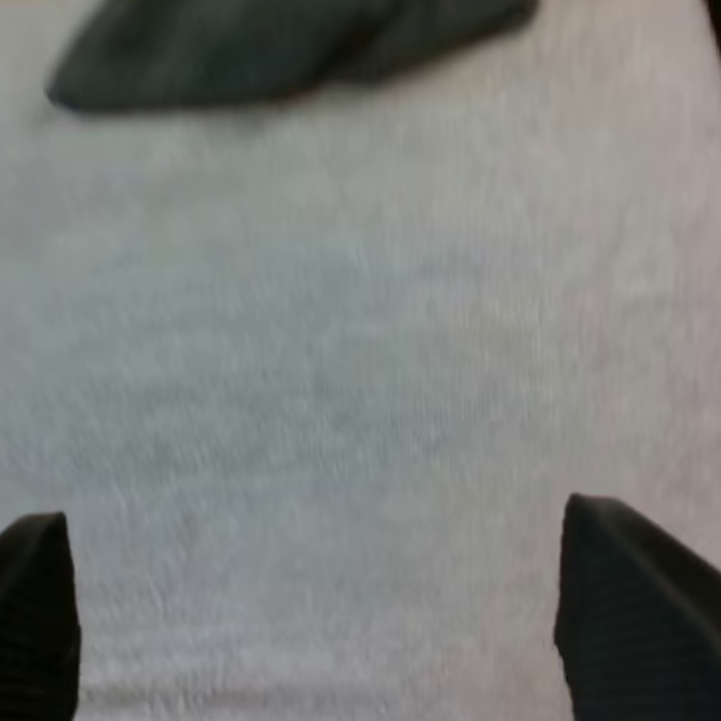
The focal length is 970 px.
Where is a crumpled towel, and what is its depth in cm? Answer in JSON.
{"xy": [279, 27], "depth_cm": 52.4}
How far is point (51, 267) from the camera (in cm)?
53.9
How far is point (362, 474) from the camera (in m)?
0.441
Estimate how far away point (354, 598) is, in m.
0.415
